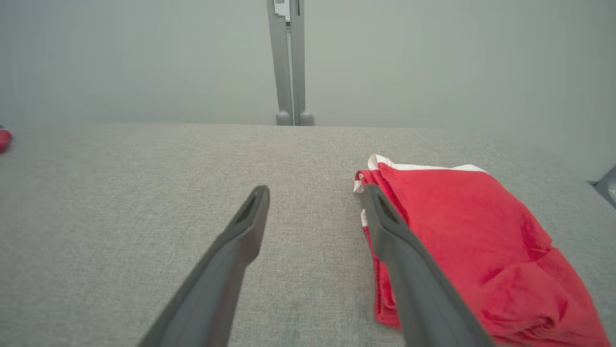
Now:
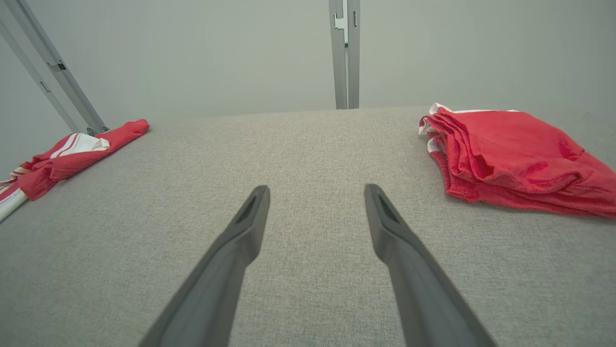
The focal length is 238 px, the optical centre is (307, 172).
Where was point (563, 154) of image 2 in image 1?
[526, 245]
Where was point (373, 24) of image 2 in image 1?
[320, 15]
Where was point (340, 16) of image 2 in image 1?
[281, 2]
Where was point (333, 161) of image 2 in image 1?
hidden
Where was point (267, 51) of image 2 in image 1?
[190, 34]
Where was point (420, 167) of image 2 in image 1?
[347, 251]
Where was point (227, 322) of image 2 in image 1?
on the gripper
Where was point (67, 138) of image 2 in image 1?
out of view
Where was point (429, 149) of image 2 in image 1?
[362, 221]
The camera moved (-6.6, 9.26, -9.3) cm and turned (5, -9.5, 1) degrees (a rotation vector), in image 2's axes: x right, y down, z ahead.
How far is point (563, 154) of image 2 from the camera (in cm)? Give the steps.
Match in image 1: (526, 245)
Lens distortion: too large to triangulate
Estimated depth ≈ 24.9 cm
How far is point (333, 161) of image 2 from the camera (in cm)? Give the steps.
Match in image 1: hidden, so can't triangulate
Estimated depth ≈ 31.6 cm
